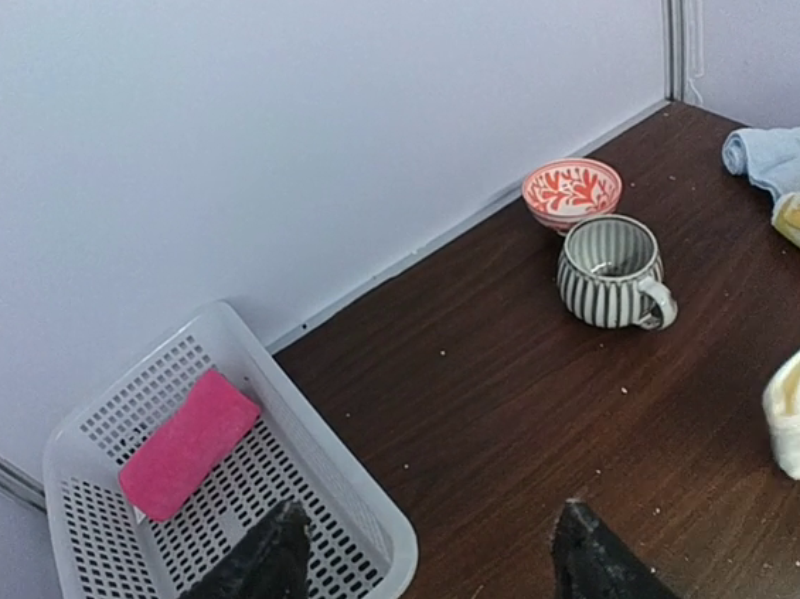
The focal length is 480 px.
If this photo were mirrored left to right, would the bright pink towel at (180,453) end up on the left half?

no

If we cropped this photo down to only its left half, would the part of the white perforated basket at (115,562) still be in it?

yes

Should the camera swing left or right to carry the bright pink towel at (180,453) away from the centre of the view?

right

